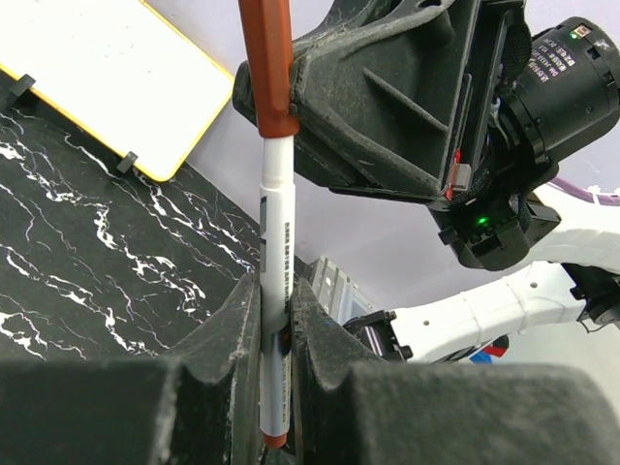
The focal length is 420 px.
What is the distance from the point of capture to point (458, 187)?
6.49 inches

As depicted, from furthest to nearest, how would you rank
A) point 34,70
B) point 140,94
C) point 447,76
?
point 140,94, point 34,70, point 447,76

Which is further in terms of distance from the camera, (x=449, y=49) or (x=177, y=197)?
(x=177, y=197)

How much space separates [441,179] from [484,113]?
1.52 inches

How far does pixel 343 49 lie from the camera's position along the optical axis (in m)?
0.114

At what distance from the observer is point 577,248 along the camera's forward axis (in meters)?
0.358

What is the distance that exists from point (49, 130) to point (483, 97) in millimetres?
523

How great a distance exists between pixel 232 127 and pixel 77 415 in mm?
683

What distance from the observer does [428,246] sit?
0.745 metres

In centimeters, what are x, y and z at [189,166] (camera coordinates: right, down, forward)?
(-19.7, -10.8, 67.3)

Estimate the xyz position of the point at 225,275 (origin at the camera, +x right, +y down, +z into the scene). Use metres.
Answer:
(-0.117, 0.059, 0.571)

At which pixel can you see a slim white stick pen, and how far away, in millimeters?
(277, 232), 120 millimeters

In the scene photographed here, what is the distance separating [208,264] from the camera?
561 millimetres

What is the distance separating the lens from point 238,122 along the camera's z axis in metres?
0.674

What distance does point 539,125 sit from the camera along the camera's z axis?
22.8 cm

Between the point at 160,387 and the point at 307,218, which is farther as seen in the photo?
the point at 307,218

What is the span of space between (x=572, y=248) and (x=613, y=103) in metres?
0.164

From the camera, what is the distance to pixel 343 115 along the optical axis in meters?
0.119
